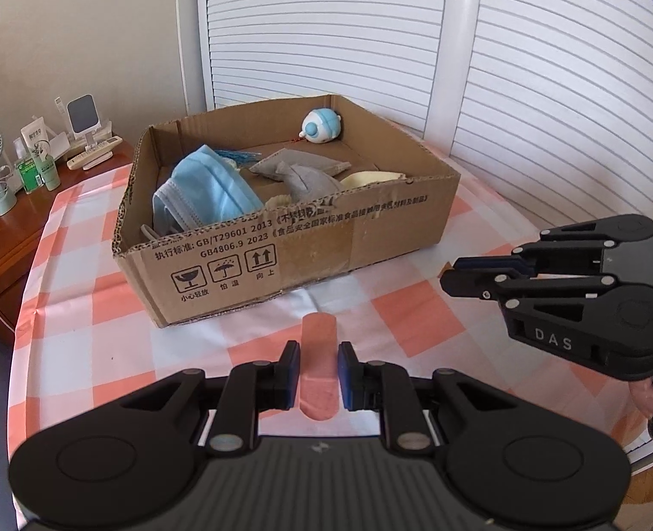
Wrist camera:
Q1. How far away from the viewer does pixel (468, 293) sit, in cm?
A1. about 18.5 cm

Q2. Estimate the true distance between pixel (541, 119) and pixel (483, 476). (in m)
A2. about 0.453 m

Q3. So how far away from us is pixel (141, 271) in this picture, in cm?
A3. about 16.6 cm

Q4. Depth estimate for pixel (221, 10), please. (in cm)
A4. about 62.5 cm

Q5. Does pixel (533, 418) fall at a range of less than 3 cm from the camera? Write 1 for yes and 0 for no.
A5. 0

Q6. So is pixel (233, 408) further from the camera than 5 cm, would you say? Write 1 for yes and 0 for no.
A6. 1

